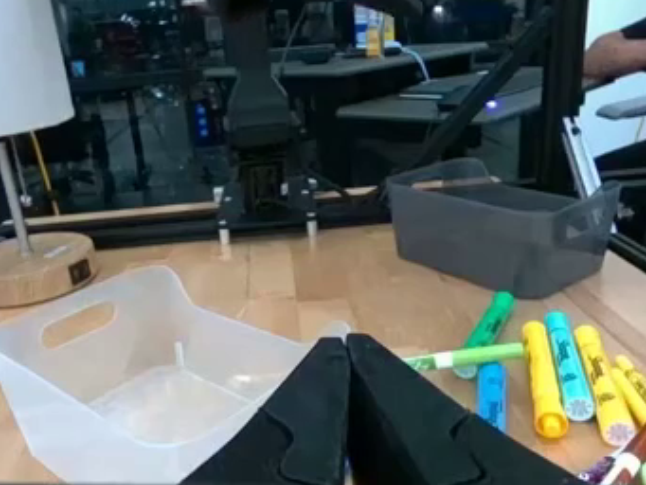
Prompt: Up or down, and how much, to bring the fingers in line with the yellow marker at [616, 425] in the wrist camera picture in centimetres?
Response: A correction of 16.1 centimeters down.

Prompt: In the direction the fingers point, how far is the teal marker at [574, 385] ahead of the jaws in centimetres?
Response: About 24.4 centimeters along the axis.

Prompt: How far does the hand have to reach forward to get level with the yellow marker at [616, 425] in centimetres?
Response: 21.0 centimeters ahead.

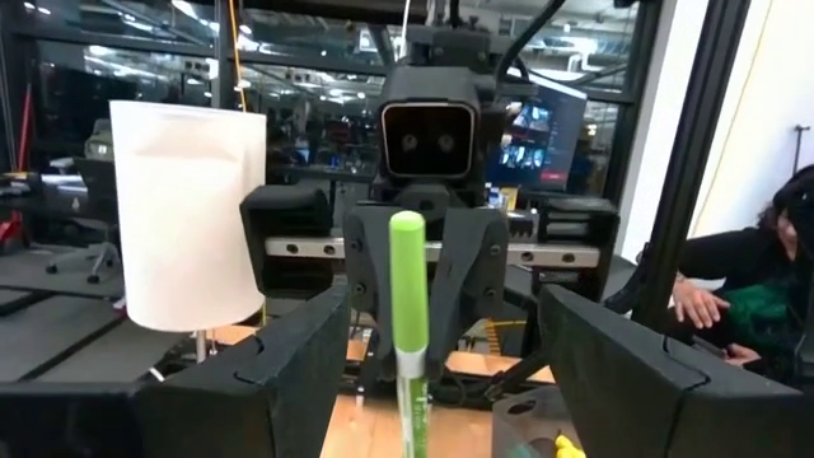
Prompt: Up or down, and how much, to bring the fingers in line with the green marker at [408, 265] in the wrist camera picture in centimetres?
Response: A correction of 0.3 centimeters up.

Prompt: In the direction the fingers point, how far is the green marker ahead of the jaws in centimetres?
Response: About 1.9 centimeters along the axis.

